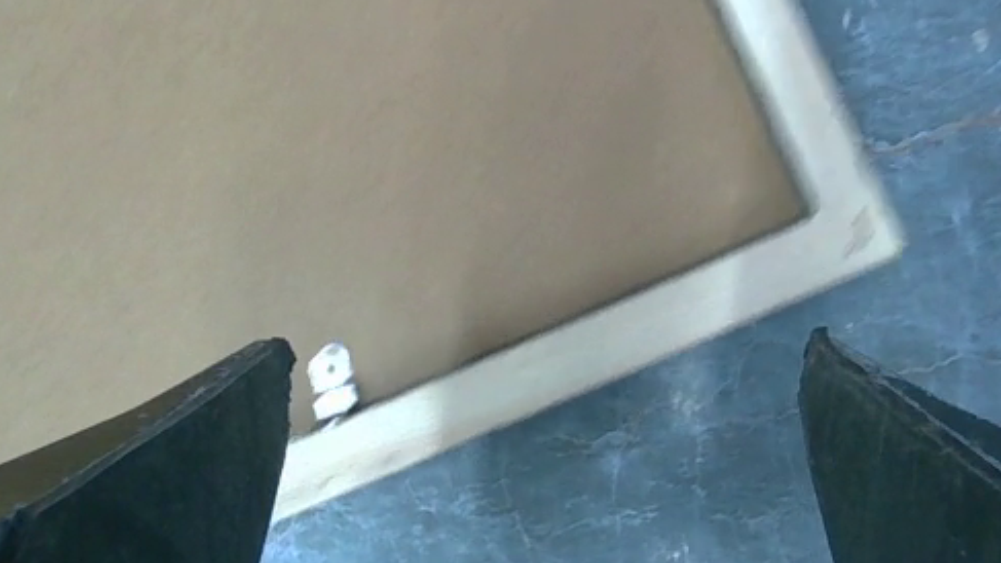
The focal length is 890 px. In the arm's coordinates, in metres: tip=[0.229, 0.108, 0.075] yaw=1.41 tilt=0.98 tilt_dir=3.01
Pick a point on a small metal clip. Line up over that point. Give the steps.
Small metal clip: pixel (329, 366)
Going straight down, the gripper lands at: (560, 352)
Offset right in the picture ≈ -0.056 m
Offset up in the picture ≈ -0.004 m
Picture right, in the arm's axes = (cos(yaw), sin(yaw)) = (cos(1.41), sin(1.41)) = (0.160, 0.987)
Picture up, in the arm's axes = (-sin(yaw), cos(yaw)) = (-0.987, 0.160)
Move = offset right * picture right + offset up * picture up = -0.056 * (0.160, 0.987) + (-0.004) * (-0.987, 0.160) = (-0.005, -0.056) m
New position = tip + move = (0.229, 0.108) + (-0.005, -0.056) = (0.224, 0.052) m
Length of the move = sqrt((-0.005)^2 + (-0.056)^2) = 0.056 m
Lined up to begin with (within 0.02 m)? 0.056 >= 0.02, so no
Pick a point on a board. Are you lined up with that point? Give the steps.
Board: pixel (202, 58)
Going straight down, the gripper lands at: (560, 352)
Offset right in the picture ≈ -0.089 m
Offset up in the picture ≈ 0.074 m
Picture right, in the arm's axes = (cos(yaw), sin(yaw)) = (cos(1.41), sin(1.41)) = (0.160, 0.987)
Picture up, in the arm's axes = (-sin(yaw), cos(yaw)) = (-0.987, 0.160)
Move = offset right * picture right + offset up * picture up = -0.089 * (0.160, 0.987) + 0.074 * (-0.987, 0.160) = (-0.087, -0.076) m
New position = tip + move = (0.229, 0.108) + (-0.087, -0.076) = (0.142, 0.032) m
Length of the move = sqrt((-0.087)^2 + (-0.076)^2) = 0.116 m
Lined up (within 0.02 m)? 0.116 >= 0.02, so no
